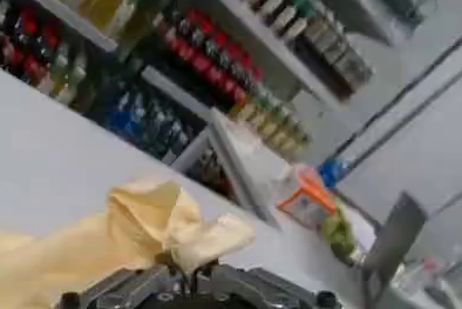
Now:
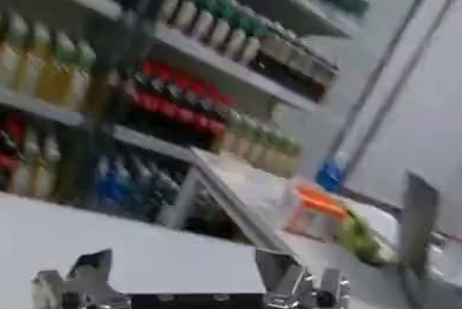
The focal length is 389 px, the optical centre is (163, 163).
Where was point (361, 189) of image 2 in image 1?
[352, 195]
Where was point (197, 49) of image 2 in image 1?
[245, 13]
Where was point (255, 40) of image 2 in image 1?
[302, 21]
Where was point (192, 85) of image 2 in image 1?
[229, 46]
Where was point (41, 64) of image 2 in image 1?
out of view
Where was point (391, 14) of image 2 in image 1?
[441, 36]
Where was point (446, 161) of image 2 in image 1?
[437, 193]
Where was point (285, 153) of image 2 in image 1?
[294, 138]
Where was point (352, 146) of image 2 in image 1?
[358, 151]
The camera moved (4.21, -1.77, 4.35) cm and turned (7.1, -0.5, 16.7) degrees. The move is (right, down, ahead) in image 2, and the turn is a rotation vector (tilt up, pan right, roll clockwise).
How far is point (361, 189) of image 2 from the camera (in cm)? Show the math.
Match in image 1: (352, 195)
Lens distortion: small
Corrected for the turn = (352, 195) rotated by (-7.1, 0.5, -16.7) degrees = (366, 186)
Parallax in x = 366 - 361 = 5 px, too small to triangulate
Depth: about 293.8 cm
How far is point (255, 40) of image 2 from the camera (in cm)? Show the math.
Match in image 1: (302, 21)
Lens distortion: small
Corrected for the turn = (302, 21) rotated by (-7.1, 0.5, -16.7) degrees = (262, 40)
Parallax in x = 262 - 255 = 7 px, too small to triangulate
Depth: about 143.1 cm
